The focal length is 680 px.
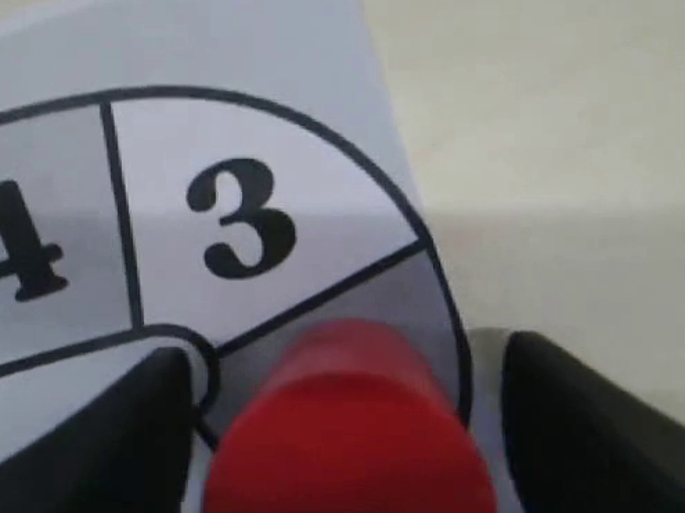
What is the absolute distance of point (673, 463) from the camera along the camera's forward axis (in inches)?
2.99

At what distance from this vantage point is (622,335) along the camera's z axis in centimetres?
13.0

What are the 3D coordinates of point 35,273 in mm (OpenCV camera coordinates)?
(-59, 3, 131)

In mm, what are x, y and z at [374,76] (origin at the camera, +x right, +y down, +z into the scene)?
(6, -34, 130)

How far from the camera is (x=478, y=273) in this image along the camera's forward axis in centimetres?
13.0

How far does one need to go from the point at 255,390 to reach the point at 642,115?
0.09m

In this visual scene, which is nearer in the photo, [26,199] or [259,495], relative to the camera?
[259,495]

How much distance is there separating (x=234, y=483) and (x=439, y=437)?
0.077ft

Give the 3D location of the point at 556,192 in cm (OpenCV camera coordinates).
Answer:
(4.0, -1.2, 13.0)

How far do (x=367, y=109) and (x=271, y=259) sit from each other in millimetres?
34

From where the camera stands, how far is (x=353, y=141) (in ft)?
0.43

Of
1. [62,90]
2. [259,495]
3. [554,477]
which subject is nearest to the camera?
[259,495]

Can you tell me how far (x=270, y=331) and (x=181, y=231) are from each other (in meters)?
0.03

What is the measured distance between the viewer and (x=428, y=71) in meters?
0.13

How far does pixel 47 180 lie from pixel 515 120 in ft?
0.30

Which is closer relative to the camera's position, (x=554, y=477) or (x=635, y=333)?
(x=554, y=477)

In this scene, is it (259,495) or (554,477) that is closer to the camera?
(259,495)

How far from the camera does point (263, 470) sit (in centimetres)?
7.7

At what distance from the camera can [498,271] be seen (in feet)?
0.43

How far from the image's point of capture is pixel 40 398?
5.18 inches

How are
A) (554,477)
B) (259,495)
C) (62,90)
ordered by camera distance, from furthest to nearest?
1. (62,90)
2. (554,477)
3. (259,495)

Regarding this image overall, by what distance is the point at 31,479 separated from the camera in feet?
0.25

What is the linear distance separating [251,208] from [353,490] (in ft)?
0.22
